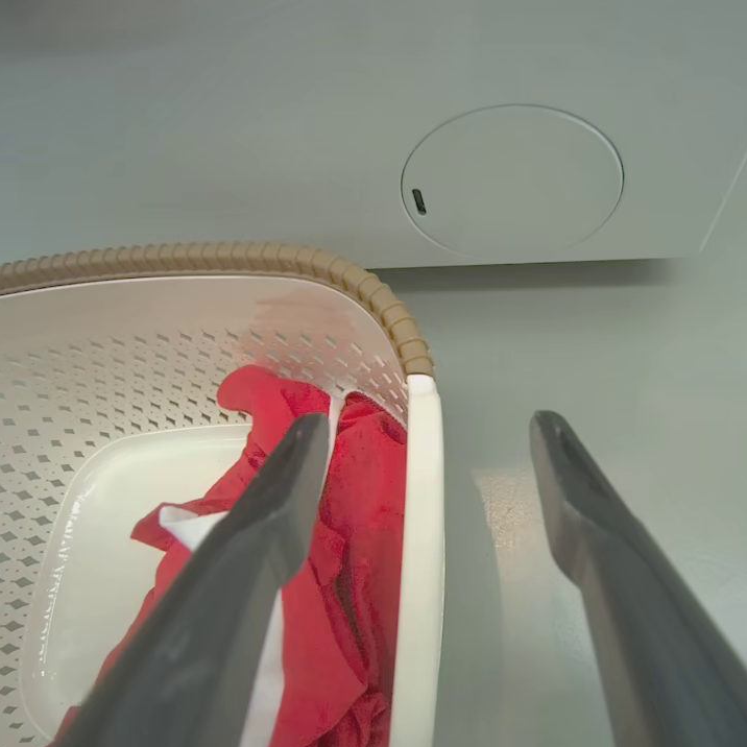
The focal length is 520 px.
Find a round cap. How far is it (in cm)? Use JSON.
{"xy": [510, 179], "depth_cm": 24.9}
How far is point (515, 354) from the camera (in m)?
0.343
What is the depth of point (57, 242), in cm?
29.6
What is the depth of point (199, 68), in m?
0.200
